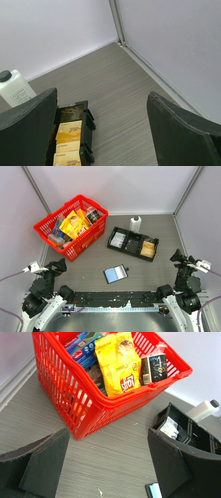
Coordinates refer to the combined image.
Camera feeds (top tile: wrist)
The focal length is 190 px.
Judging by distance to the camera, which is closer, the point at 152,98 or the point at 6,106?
the point at 152,98

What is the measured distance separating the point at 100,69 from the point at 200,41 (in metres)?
0.391

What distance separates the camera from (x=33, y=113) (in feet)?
0.333

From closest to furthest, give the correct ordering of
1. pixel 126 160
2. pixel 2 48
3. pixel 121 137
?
pixel 126 160 < pixel 121 137 < pixel 2 48

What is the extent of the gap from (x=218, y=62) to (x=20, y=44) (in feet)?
2.084

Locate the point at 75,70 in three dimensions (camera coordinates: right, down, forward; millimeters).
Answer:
(-134, -51, 715)

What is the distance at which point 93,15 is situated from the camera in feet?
2.351

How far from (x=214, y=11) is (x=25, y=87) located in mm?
476

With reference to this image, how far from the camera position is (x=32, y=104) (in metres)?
0.108

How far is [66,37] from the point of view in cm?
72.6

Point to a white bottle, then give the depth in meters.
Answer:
[13, 90], 0.493 meters

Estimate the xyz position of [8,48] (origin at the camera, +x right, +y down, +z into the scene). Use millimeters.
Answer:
(-378, -125, 662)

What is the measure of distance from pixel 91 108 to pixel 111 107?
0.063 meters

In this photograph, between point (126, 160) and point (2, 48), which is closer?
point (126, 160)

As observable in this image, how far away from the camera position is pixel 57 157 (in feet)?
1.469

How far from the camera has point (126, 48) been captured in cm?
74.2

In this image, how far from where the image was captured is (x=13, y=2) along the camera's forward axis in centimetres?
58.1

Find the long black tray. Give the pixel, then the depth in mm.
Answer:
[89, 148], 405 mm

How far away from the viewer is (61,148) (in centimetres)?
46.2
